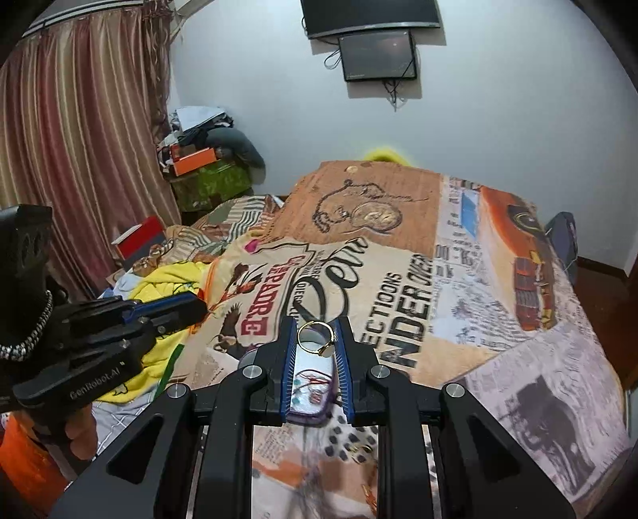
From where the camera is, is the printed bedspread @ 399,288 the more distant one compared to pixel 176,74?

no

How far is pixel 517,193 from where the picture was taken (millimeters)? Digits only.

1002

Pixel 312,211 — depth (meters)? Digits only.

0.623

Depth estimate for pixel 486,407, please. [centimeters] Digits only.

17.8

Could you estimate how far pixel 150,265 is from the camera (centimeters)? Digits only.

79.8

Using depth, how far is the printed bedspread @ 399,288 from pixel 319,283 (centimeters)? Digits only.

11.1

